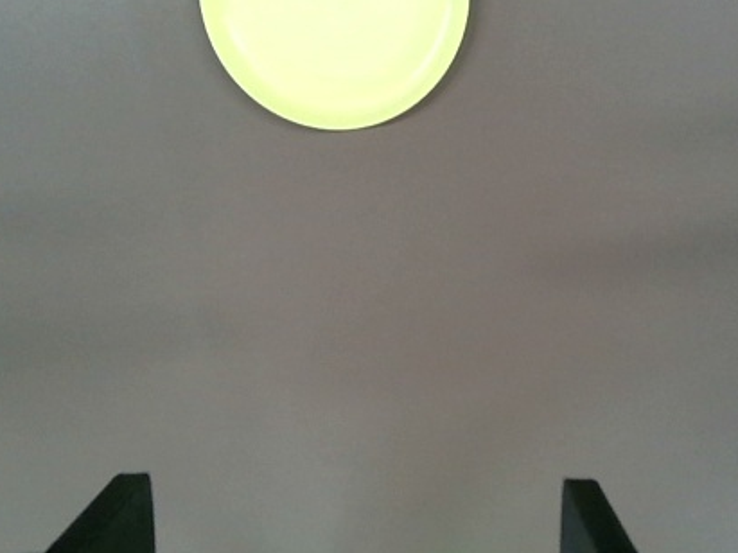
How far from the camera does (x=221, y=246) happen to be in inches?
21.81

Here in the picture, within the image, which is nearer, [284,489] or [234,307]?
[234,307]

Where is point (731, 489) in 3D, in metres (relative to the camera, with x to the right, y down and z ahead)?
(0.322, 0.189, 0.604)

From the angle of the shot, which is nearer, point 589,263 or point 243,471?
point 589,263

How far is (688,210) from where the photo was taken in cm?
51.8

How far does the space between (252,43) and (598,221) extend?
290 mm

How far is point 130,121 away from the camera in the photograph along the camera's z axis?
523mm

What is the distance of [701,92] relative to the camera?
19.11 inches

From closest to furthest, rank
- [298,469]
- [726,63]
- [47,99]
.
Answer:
[726,63] < [47,99] < [298,469]

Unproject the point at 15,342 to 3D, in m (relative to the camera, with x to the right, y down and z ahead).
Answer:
(-0.293, 0.054, 0.596)

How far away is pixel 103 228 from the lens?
55.5 centimetres

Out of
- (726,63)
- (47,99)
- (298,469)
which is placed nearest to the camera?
(726,63)

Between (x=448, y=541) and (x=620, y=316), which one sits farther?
(x=448, y=541)

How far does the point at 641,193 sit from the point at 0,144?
0.488 meters

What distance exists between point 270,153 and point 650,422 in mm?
388

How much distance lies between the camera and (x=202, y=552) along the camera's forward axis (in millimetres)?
665

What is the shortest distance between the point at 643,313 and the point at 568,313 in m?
0.061

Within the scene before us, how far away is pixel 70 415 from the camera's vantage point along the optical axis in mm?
619

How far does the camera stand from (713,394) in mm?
572

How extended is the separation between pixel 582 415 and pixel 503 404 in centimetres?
6.8

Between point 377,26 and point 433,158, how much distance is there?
0.104m

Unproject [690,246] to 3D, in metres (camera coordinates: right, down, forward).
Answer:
(0.251, -0.023, 0.528)

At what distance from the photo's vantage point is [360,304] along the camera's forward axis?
56.4 cm
